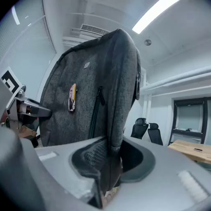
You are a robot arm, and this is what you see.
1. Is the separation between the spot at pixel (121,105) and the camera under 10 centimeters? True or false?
true
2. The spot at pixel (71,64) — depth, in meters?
approx. 0.183 meters
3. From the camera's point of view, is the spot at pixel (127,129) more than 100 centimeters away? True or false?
true
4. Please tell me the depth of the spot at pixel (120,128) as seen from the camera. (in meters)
approx. 0.084 meters
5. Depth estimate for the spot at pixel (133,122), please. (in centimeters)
approx. 208.6 centimeters
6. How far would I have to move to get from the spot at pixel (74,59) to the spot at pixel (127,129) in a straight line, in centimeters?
approx. 225.9 centimeters
